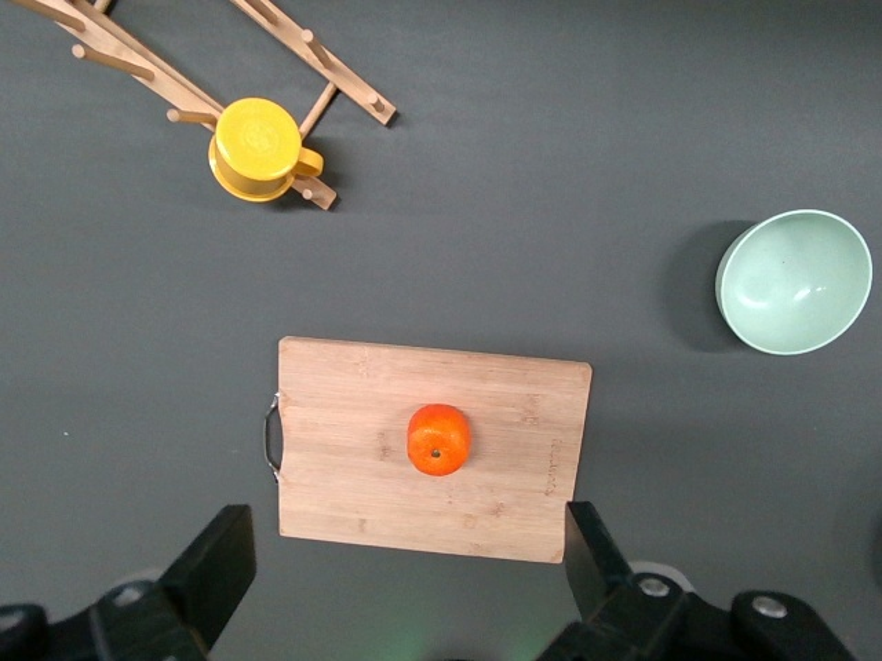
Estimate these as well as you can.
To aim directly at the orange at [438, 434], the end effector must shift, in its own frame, down.
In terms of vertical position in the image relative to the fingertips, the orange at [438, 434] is further up.
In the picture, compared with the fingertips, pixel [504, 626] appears lower.
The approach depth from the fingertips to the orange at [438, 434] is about 13.9 in.
